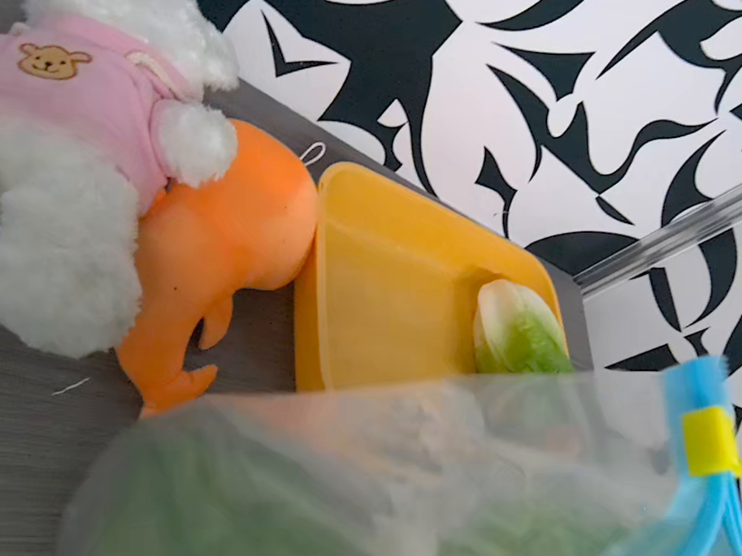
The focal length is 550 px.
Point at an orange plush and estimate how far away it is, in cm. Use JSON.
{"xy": [229, 232], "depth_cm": 38.4}
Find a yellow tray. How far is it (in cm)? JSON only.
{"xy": [402, 262], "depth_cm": 61.4}
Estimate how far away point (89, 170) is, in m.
0.313
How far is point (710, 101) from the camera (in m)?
0.651
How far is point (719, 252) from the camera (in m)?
0.808
